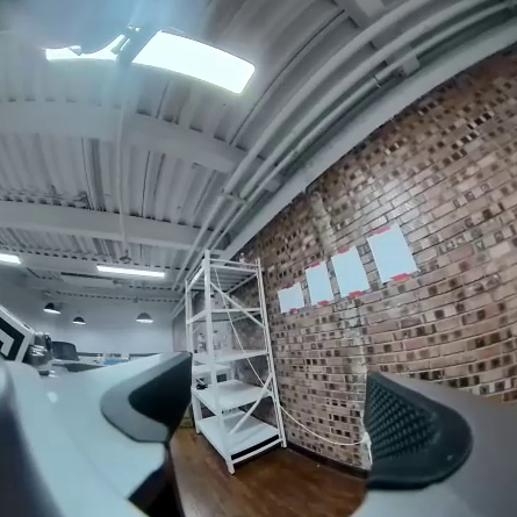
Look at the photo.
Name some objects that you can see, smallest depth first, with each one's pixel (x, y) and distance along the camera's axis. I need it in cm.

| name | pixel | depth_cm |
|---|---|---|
| white paper sheet | [394, 260] | 87.2 |
| white paper sheet | [352, 279] | 107.3 |
| white paper sheet | [317, 277] | 130.0 |
| white metal shelf | [230, 356] | 138.5 |
| white paper sheet | [291, 299] | 150.0 |
| white metal shelf | [229, 394] | 151.5 |
| white metal shelf | [222, 314] | 174.4 |
| white metal shelf | [230, 275] | 189.9 |
| white metal shelf | [198, 371] | 203.1 |

